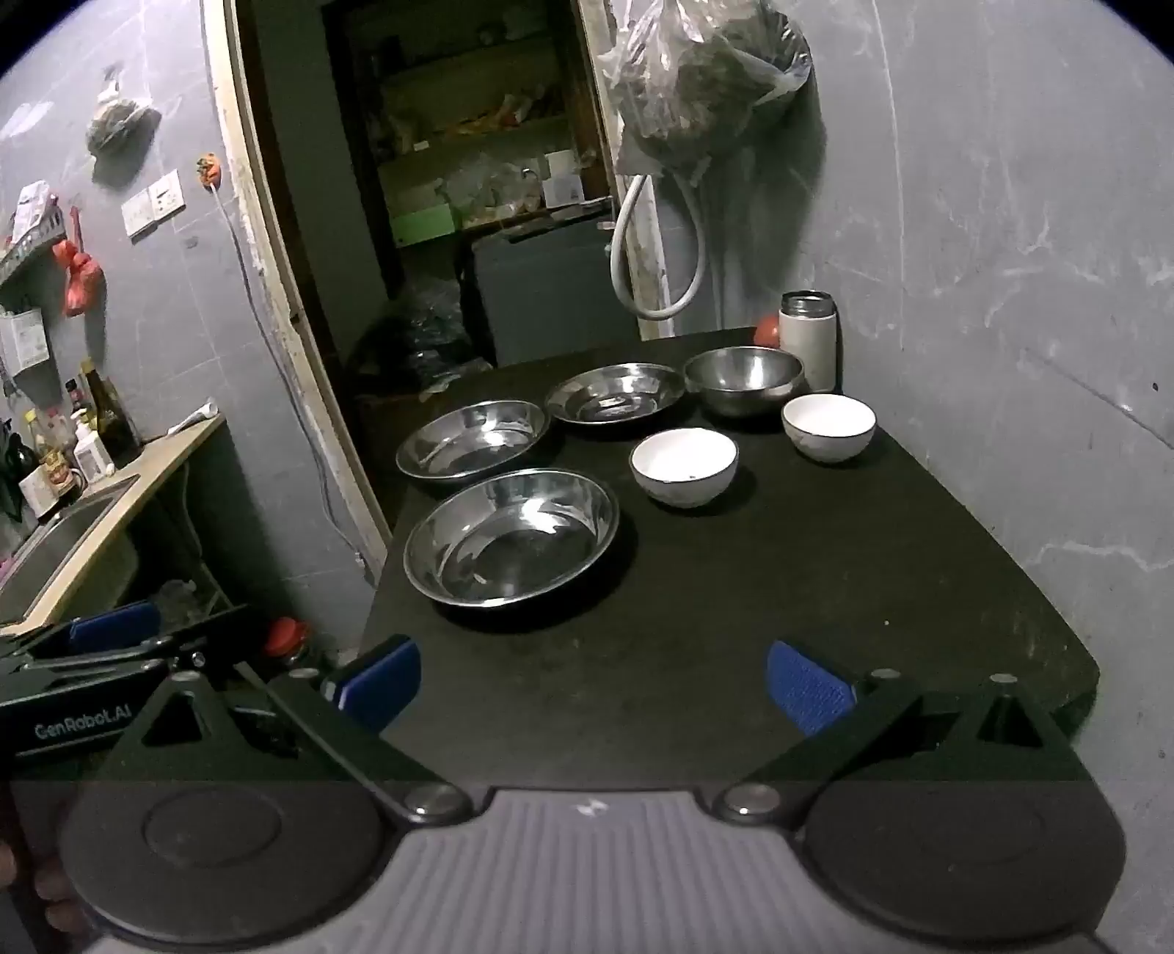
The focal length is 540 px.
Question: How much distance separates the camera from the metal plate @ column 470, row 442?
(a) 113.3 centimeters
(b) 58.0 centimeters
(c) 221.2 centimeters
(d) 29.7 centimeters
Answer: b

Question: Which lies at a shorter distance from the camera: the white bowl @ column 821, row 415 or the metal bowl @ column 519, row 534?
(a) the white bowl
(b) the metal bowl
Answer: b

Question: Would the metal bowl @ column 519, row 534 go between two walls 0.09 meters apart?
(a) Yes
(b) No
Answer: b

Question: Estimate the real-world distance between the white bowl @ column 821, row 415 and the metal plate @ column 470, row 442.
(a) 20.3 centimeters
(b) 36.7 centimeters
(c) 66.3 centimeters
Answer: b

